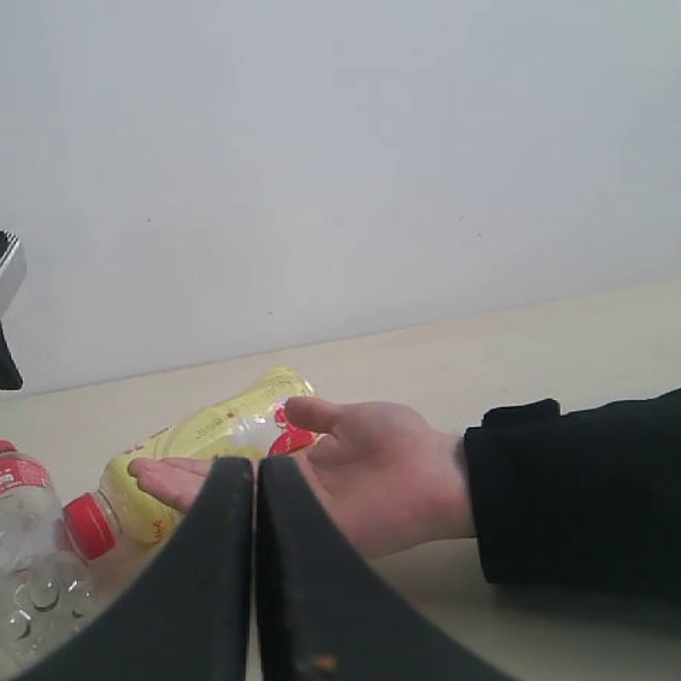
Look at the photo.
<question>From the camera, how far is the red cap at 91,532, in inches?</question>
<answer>About 18 in.</answer>
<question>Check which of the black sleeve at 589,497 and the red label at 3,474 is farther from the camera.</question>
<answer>The red label.</answer>
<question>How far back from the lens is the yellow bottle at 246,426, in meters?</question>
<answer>About 0.50 m.</answer>
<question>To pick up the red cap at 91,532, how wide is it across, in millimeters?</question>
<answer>About 24 mm.</answer>
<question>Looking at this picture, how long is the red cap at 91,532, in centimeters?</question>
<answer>About 4 cm.</answer>
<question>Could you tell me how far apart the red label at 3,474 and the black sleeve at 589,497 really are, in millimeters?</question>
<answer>About 382 mm.</answer>
